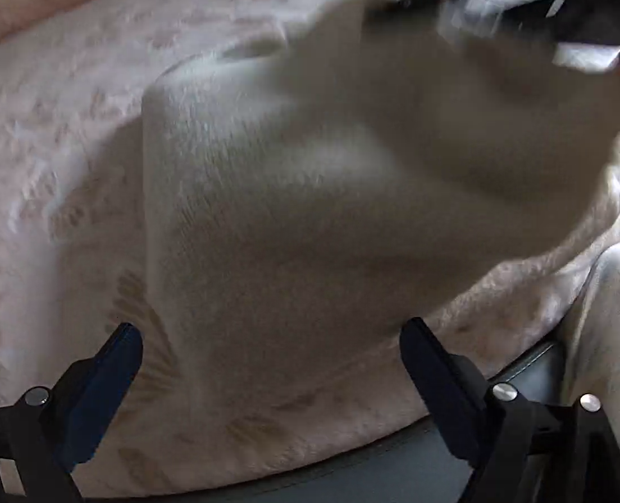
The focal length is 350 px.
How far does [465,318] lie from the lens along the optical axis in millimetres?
210

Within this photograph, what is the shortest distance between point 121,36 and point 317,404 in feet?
1.820

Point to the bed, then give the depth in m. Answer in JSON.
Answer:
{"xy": [6, 197], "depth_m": 0.239}

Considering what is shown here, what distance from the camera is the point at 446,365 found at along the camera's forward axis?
0.093m

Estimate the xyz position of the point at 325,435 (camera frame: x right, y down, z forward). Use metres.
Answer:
(0.011, 0.103, 0.174)

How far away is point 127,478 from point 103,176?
0.230m

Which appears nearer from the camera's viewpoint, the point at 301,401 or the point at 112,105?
the point at 301,401

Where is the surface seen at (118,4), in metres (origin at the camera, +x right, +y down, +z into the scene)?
(-0.395, -0.527, 0.515)

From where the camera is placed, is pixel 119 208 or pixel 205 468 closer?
pixel 205 468

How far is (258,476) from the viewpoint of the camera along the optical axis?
15.8 centimetres

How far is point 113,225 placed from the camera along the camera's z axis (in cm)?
22.3

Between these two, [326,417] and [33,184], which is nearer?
[326,417]

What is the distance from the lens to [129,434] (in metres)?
0.156

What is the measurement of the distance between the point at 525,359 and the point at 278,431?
0.570ft

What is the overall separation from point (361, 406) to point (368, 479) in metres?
0.045

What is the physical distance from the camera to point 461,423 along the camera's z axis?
0.076 m

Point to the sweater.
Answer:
(327, 208)

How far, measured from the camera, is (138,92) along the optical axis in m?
0.308

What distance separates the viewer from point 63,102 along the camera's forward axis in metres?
0.314
